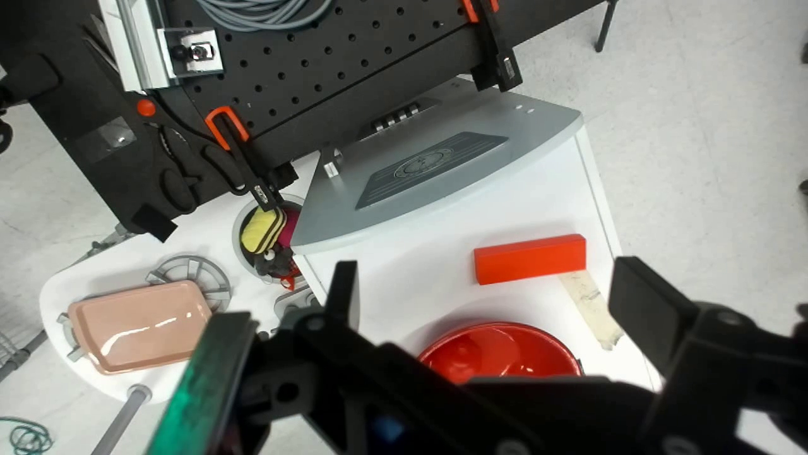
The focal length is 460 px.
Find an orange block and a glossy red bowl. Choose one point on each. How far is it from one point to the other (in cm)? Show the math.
Orange block: at (545, 256), depth ≈ 38.9 cm
Glossy red bowl: at (489, 349), depth ≈ 41.4 cm
Difference in the image plane ≈ 9.5 cm
Depth difference = 41.4 - 38.9 = 2.5 cm
Distance = √(difference in the image plane² + depth difference²) = √(9.5² + 2.5²) = 9.8 cm
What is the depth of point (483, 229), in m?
0.392
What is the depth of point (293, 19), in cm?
42.0
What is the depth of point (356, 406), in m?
0.094
